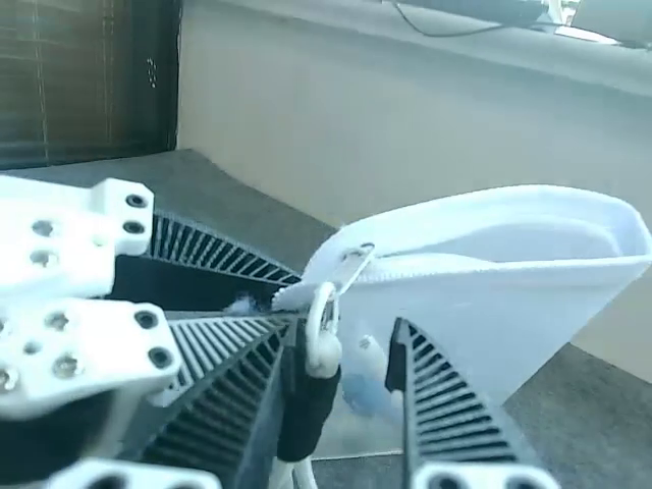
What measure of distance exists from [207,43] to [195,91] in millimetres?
78

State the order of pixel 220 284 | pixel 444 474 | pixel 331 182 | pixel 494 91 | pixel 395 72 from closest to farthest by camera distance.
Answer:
pixel 444 474, pixel 220 284, pixel 494 91, pixel 395 72, pixel 331 182

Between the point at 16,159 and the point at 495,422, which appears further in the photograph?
the point at 16,159

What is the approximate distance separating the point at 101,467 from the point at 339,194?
0.54 m

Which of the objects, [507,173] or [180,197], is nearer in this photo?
[507,173]

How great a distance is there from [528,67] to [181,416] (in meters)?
0.42

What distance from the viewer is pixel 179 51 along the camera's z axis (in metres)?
0.71

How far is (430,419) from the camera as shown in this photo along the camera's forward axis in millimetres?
89

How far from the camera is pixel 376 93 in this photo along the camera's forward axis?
0.52 m

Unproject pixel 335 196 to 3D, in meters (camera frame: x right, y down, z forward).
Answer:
(-0.003, -0.065, 0.605)

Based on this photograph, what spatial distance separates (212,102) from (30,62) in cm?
23.6

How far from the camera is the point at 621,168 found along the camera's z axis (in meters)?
0.40

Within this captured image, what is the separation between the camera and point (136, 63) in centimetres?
69.2

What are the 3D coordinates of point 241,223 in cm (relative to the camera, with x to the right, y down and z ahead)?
(-12.1, -2.7, 58.0)

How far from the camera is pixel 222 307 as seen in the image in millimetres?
165

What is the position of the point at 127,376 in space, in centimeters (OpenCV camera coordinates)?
(-4.8, 3.0, 10.5)

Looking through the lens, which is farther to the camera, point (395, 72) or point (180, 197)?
point (180, 197)

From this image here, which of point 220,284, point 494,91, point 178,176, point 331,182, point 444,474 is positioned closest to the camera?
point 444,474

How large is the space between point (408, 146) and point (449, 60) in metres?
0.10

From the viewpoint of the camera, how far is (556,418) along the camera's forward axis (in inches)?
14.59

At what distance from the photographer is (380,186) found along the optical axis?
1.832ft

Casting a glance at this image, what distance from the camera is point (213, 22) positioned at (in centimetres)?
65.2

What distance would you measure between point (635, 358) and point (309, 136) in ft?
1.44
